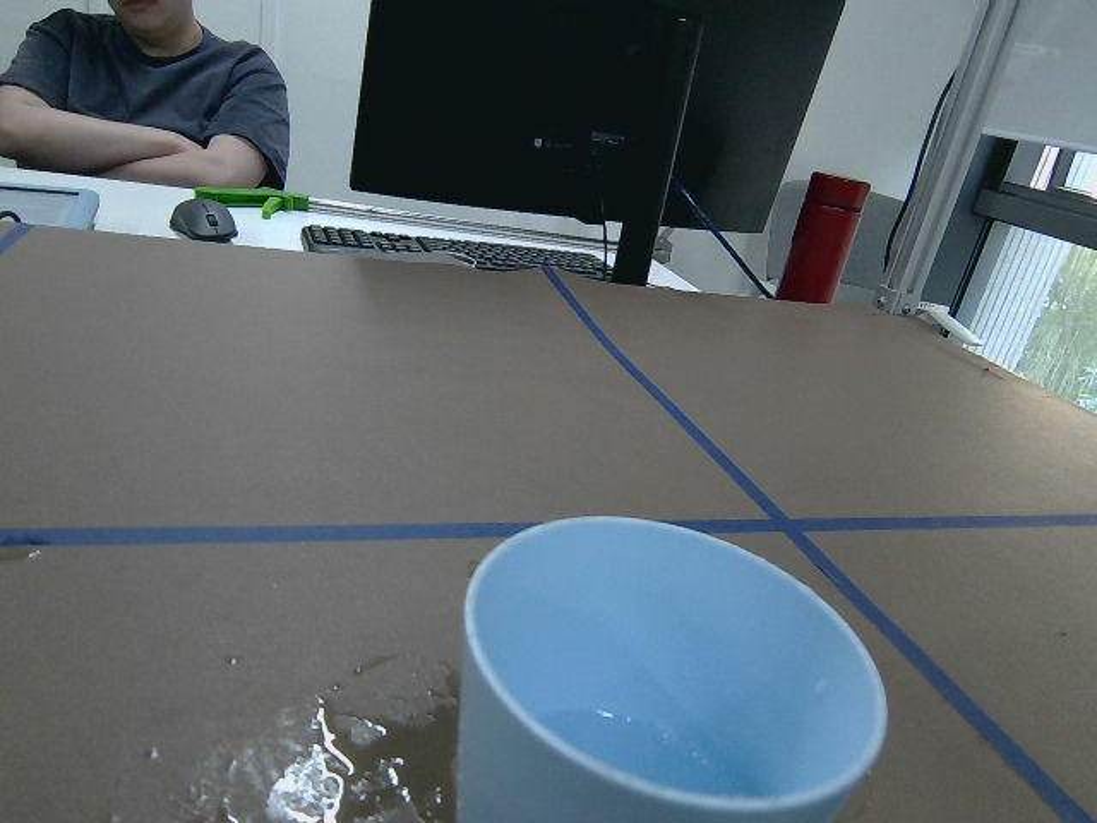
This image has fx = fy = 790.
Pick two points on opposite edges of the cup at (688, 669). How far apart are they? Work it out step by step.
Real span ≈ 7.6 cm
Endpoints: (461, 669), (876, 669)
Apparent span = 876 − 461 = 415 px
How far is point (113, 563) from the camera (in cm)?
26.4
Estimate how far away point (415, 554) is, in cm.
29.8
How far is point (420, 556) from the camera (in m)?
0.30
